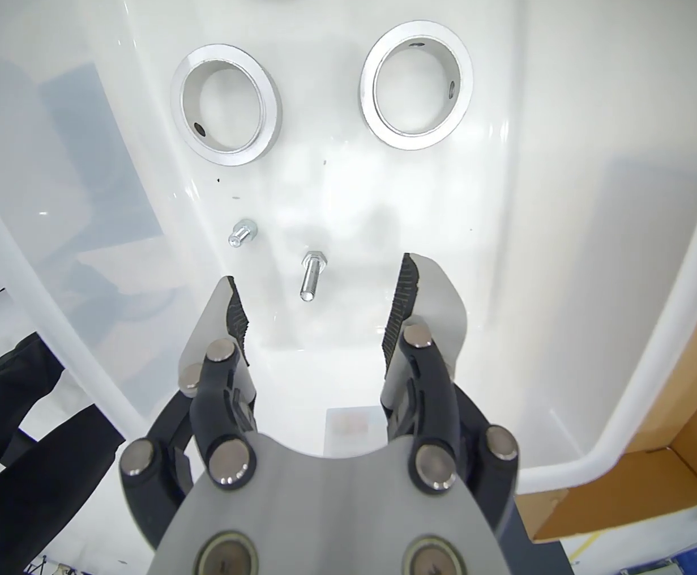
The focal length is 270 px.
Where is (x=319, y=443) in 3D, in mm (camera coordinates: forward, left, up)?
(274, 31, -156)

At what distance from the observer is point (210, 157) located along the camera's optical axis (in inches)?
4.95

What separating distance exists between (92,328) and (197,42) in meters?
0.13

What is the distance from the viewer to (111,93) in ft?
0.39

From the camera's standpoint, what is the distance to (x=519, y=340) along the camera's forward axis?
20.6 centimetres

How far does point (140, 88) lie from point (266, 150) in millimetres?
69

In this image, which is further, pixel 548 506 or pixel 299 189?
pixel 548 506

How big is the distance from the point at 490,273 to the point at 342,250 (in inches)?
3.83

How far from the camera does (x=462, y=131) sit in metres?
0.13

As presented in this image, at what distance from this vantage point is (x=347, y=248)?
0.545 feet

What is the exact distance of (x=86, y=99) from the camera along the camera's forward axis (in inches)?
4.76

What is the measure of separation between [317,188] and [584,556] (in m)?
3.22

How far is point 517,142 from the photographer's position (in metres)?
0.14

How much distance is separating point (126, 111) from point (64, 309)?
10.7 cm

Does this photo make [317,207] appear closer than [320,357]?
Yes

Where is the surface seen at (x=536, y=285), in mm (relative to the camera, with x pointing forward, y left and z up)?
(182, -125, 1)

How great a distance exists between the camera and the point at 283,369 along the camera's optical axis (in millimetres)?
219

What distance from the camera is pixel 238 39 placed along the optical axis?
0.368ft

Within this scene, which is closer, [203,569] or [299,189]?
[203,569]

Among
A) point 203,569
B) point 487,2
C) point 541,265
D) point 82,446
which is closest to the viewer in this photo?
point 203,569

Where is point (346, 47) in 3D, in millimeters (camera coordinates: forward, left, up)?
(115, 1, 108)

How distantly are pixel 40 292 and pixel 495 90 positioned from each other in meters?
0.20

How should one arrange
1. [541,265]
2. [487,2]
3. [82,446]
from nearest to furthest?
[487,2] → [541,265] → [82,446]
